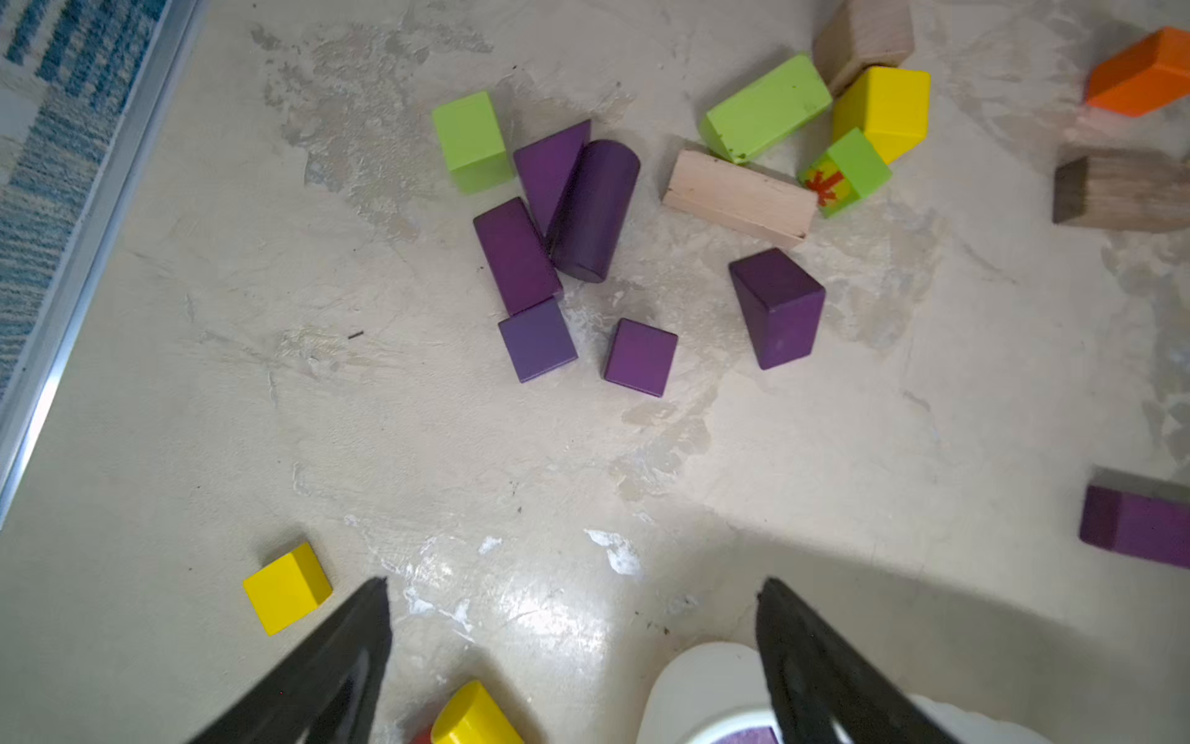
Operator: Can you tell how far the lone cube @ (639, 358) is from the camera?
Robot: 19.7 centimetres
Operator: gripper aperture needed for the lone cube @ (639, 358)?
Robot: 3.0 centimetres
